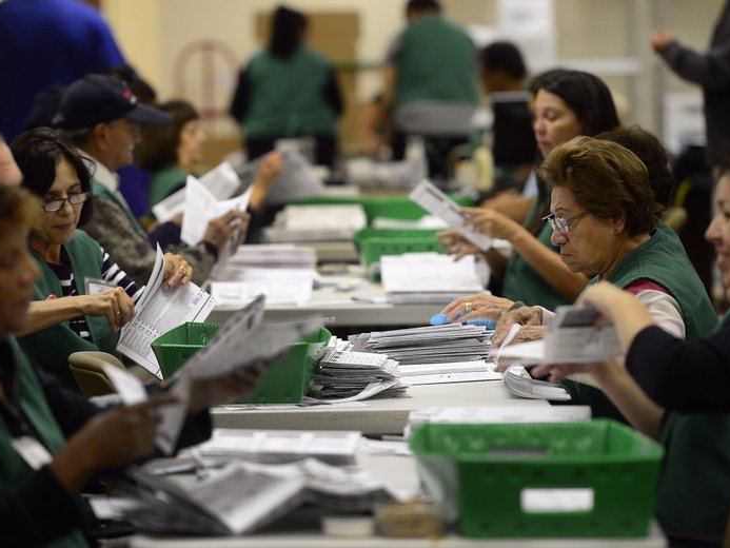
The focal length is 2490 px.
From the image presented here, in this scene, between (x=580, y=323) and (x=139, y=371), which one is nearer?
(x=580, y=323)

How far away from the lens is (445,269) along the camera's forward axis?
7.99 m

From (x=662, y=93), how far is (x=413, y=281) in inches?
522

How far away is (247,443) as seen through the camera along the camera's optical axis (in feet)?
14.1

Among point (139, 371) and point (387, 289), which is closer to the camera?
point (139, 371)

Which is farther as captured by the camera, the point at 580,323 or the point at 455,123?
the point at 455,123

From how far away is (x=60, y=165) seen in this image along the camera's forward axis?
19.9ft

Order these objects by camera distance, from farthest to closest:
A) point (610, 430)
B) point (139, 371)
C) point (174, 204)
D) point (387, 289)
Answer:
1. point (174, 204)
2. point (387, 289)
3. point (139, 371)
4. point (610, 430)

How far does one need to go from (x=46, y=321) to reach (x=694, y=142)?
11.1 meters

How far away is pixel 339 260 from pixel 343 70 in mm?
13446

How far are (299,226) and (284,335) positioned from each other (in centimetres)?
620

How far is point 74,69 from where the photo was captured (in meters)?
11.7

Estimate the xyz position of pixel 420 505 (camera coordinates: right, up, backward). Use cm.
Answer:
(8, -34, -366)

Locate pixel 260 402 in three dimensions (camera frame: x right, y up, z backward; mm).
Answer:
(-214, -263, -5128)

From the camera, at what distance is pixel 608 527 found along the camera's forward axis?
355 centimetres

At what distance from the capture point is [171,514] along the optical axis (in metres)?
3.57

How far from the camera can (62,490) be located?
139 inches

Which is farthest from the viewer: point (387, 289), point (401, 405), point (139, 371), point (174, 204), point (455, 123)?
point (455, 123)

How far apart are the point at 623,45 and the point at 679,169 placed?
715 cm

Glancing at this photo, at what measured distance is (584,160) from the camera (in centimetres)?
547

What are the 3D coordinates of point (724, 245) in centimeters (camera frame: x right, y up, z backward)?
(60, 5, -419)

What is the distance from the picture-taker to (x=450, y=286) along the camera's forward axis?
7.56 metres

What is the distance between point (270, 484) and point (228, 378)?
0.88 ft
